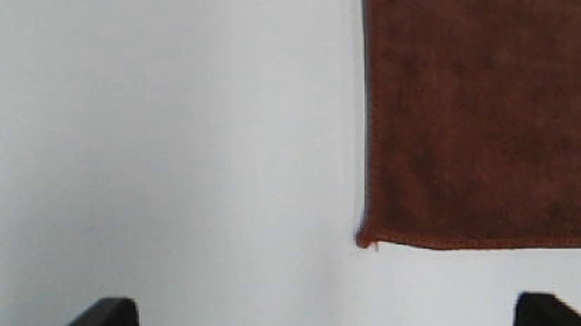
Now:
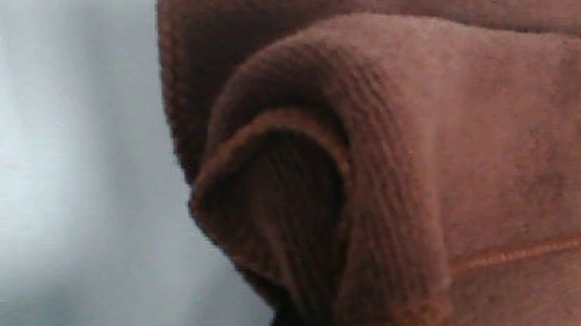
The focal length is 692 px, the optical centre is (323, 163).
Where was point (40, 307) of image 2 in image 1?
out of view
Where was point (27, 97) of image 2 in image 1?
out of view
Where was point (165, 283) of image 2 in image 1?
out of view
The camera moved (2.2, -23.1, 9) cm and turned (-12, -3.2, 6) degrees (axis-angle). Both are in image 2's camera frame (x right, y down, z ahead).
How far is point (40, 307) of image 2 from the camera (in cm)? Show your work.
Same point in image 1: out of view, so can't triangulate
Estimated depth ≈ 15.8 cm
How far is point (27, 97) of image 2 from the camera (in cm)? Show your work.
Same point in image 1: out of view, so can't triangulate
Estimated depth ≈ 15.3 cm
